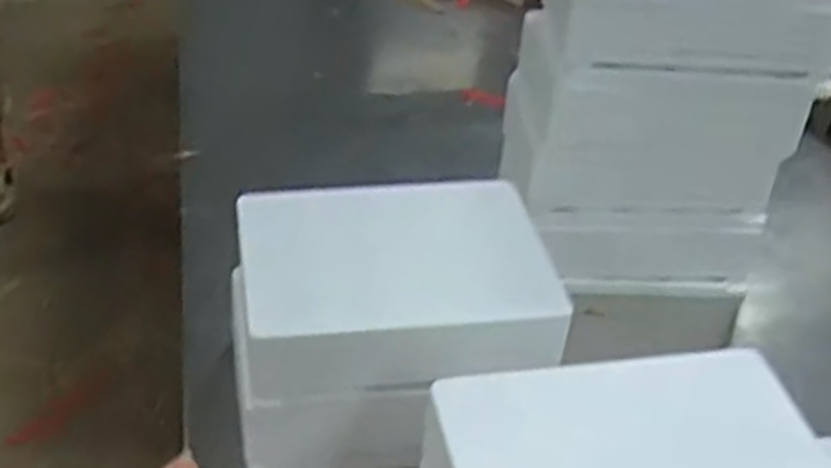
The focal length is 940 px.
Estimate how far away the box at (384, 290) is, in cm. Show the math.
Endpoints: (245, 322), (568, 296)
True size ≈ 28.9 cm
Apparent size = √((568 - 245)² + (322 - 296)²) = 324 px
Distance from the camera = focal length · true size / apparent size = 940 · 28.9 / 324 = 83.8 cm
